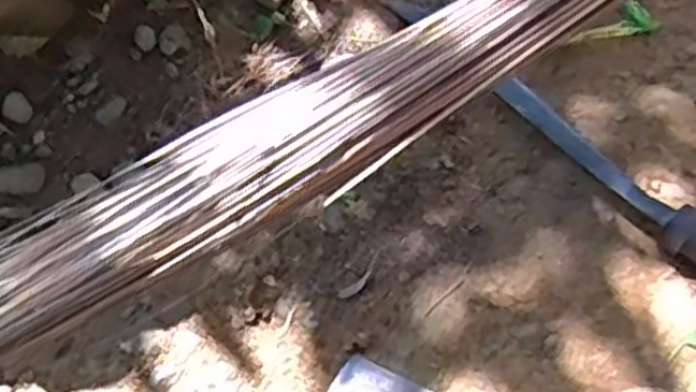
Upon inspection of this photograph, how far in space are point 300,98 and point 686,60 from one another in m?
0.588

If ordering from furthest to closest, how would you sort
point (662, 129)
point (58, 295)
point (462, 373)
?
point (662, 129) > point (462, 373) > point (58, 295)

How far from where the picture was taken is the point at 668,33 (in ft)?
2.991

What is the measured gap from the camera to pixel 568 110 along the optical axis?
2.889 feet

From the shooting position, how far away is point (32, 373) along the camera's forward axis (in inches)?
31.32

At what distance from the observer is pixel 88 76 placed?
0.858 metres

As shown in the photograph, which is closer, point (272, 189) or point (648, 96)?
point (272, 189)

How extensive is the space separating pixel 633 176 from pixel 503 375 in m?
0.241

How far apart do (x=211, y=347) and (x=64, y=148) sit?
25.8cm

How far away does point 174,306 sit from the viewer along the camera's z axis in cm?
81.4

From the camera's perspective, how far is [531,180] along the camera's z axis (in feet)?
2.831

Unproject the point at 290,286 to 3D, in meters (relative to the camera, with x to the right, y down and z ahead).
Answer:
(-0.058, 0.090, 0.827)

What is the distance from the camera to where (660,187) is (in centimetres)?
83.1

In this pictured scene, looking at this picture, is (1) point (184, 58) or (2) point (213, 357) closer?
(2) point (213, 357)

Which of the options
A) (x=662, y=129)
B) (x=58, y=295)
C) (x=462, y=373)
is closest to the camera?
(x=58, y=295)

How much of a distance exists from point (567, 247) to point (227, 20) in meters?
0.434

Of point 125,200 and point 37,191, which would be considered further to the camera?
point 37,191

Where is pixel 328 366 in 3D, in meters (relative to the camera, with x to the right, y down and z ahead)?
(-0.020, 0.164, 0.802)

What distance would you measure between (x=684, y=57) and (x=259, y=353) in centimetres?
54.8

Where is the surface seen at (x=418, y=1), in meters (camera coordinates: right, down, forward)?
(0.080, -0.224, 0.936)

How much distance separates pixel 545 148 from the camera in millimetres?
863

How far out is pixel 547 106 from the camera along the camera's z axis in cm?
87.0

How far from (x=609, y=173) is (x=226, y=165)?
0.493 m
